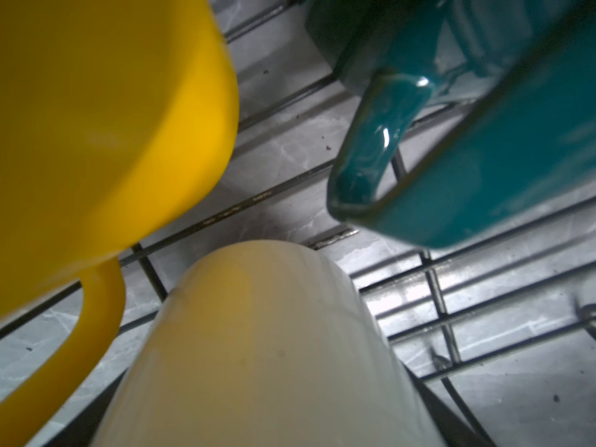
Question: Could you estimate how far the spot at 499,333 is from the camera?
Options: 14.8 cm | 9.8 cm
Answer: 14.8 cm

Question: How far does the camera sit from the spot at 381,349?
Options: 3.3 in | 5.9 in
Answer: 3.3 in

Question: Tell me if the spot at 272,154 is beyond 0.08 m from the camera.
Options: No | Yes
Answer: Yes

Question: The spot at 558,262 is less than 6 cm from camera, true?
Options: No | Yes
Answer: No

